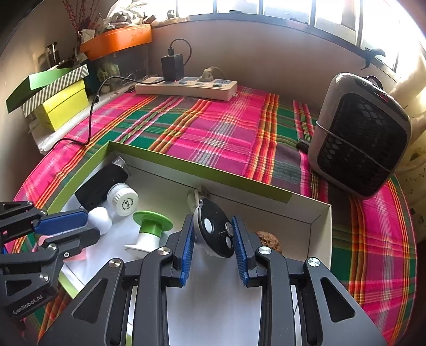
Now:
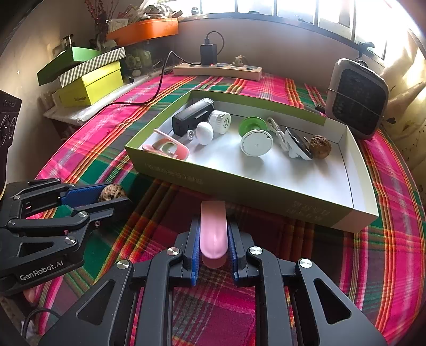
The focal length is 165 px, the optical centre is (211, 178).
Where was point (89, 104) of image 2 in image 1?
[54, 130]
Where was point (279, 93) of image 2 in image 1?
[249, 121]
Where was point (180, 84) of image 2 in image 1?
[131, 112]
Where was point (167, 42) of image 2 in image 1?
[139, 51]
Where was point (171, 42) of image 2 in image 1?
[145, 51]
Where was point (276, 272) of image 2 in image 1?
on the gripper
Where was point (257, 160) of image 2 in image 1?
hidden
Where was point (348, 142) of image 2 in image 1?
[322, 238]
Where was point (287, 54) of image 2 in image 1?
[274, 62]
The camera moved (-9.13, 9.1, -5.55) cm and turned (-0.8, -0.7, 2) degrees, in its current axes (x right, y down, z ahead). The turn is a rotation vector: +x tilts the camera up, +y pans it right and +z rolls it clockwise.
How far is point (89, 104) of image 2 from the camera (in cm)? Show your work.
Match in image 1: (54, 130)
Lens distortion: too large to triangulate
Depth by eye ≈ 34.2 cm
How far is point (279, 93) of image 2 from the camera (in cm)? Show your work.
Match in image 1: (249, 121)
Lens distortion: too large to triangulate
Depth by eye ≈ 30.7 cm
